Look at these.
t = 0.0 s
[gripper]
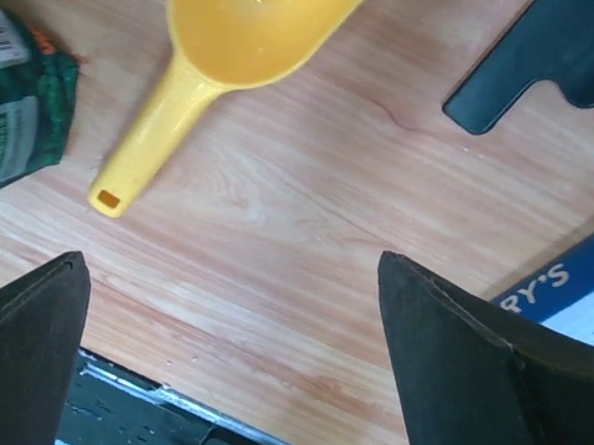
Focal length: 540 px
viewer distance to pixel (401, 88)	23.9 centimetres
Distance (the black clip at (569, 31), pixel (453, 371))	16.4 centimetres
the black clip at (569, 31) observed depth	21.0 centimetres
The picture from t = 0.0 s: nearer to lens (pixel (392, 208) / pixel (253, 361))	pixel (392, 208)
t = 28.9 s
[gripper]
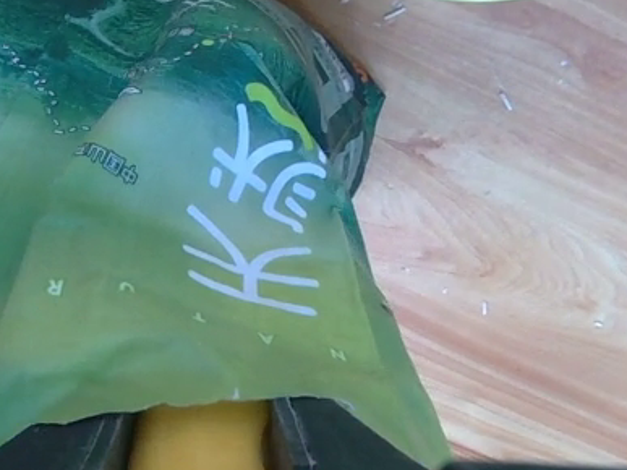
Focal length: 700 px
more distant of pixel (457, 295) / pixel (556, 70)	pixel (457, 295)
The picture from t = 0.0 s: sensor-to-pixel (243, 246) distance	29.9 centimetres
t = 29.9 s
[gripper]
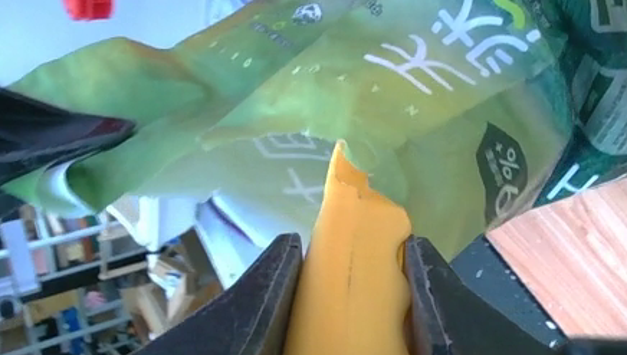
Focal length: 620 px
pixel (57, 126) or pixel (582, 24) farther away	pixel (57, 126)
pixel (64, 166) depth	23.3 centimetres
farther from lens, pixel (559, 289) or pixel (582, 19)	pixel (559, 289)
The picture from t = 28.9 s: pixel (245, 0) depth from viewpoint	20.4 centimetres
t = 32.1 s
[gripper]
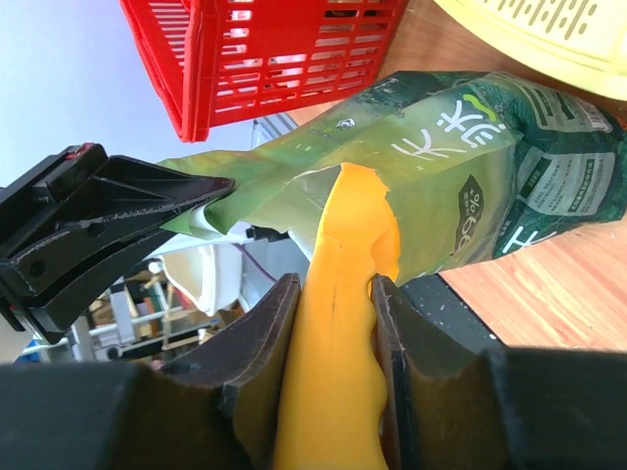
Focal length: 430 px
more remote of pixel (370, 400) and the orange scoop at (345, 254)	the orange scoop at (345, 254)
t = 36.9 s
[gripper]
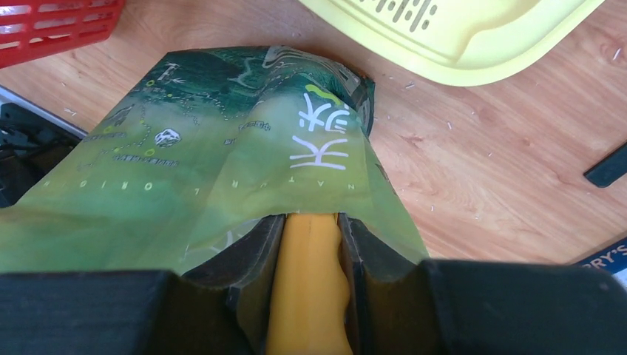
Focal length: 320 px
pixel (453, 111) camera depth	31.9 centimetres
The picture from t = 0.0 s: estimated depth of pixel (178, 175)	27.8 centimetres
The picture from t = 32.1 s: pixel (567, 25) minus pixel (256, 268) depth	-78.7 centimetres
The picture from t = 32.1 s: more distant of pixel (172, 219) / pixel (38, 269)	pixel (172, 219)
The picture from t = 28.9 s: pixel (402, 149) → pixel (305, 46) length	10.0 centimetres
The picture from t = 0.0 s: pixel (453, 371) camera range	10.3 centimetres
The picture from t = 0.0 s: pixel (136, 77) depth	25.0 centimetres
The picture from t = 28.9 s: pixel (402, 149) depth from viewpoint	31.6 centimetres
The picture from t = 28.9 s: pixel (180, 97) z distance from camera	15.1 centimetres
